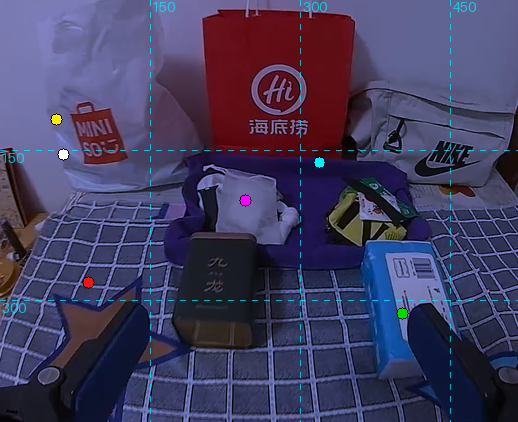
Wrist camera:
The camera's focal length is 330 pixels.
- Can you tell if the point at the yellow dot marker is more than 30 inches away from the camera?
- No.
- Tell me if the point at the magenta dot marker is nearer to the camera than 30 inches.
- Yes.
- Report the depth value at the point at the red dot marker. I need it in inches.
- The camera sees the point at the red dot marker at a depth of 15.7 inches.
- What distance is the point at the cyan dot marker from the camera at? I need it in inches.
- The point at the cyan dot marker appears at a camera distance of 21.8 inches.
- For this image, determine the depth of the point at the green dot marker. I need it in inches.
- The depth of the point at the green dot marker is 11.8 inches.
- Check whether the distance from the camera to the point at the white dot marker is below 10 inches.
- No.
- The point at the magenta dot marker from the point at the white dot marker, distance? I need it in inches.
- The vector from the point at the magenta dot marker to the point at the white dot marker has a length of 12.9 inches.
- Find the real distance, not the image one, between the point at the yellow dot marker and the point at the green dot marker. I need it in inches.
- The straight-line distance between the point at the yellow dot marker and the point at the green dot marker is 22.2 inches.
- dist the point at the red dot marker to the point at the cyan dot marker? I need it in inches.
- The point at the red dot marker and the point at the cyan dot marker sit about 16.2 inches from each other.
